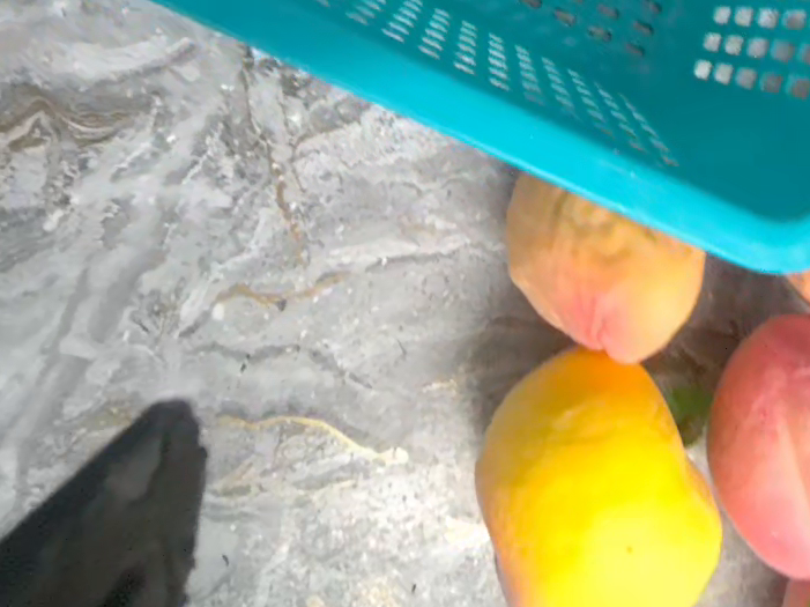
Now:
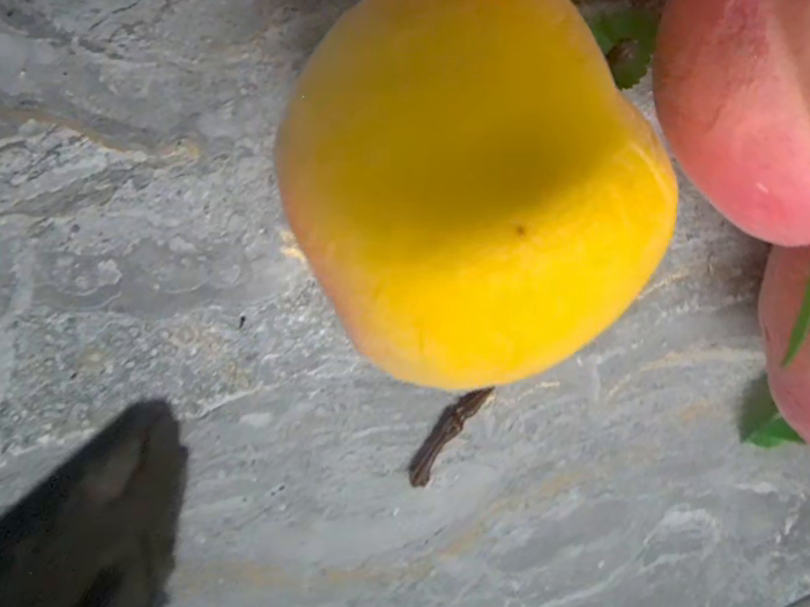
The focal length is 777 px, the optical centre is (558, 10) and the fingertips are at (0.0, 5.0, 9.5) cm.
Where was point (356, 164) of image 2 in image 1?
[534, 493]
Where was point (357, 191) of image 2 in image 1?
[533, 510]
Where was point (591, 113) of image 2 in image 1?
[671, 474]
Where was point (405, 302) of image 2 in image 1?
[555, 588]
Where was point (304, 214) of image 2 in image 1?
[498, 518]
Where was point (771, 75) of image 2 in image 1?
[780, 457]
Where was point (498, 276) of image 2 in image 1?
[612, 576]
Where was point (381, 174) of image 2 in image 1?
[549, 502]
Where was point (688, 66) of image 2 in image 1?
[729, 440]
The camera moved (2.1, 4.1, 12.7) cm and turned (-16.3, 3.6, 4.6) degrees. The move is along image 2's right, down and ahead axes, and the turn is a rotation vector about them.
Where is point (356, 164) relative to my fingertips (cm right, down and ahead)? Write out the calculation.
Same point in image 1: (534, 493)
Lens distortion: small
With the camera's turn undone = (534, 493) rotated by (16.3, -3.6, -4.6) degrees = (517, 229)
Disparity in x = 517 - 356 = 161 px
Pixels from centre = 517 - 558 = -41 px
Depth = (focal length * move right - pixels from centre * move ahead) / disparity = (777 * 2.1 - (-41) * 12.7) / 161 = (1631.7 - (-520.7)) / 161 = 2152.4 / 161 = 13.4 cm
Right of the camera ≈ -3.5 cm
Down from the camera ≈ 2.5 cm
Offset = (right, down, depth) - fingertips = (-3.5, 2.5, 13.4) - (0.0, 5.0, 9.5) = (-3.5, -2.5, 3.9) cm
Would closing now pinch that exact spot? no
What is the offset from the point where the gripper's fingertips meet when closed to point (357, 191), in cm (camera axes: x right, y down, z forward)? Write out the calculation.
Same point in image 1: (533, 510)
Lens distortion: small
With the camera's turn undone = (533, 510) rotated by (16.3, -3.6, -4.6) degrees = (517, 243)
Disparity in x = 517 - 357 = 160 px
Pixels from centre = 517 - 558 = -41 px
Depth = (focal length * move right - pixels from centre * move ahead) / disparity = (777 * 2.1 - (-41) * 12.7) / 160 = (1631.7 - (-520.7)) / 160 = 2152.4 / 160 = 13.5 cm
Right of the camera ≈ -3.5 cm
Down from the camera ≈ 2.9 cm
Offset = (right, down, depth) - fingertips = (-3.5, 2.9, 13.5) - (0.0, 5.0, 9.5) = (-3.5, -2.1, 4.0) cm
Would closing now pinch that exact spot? no
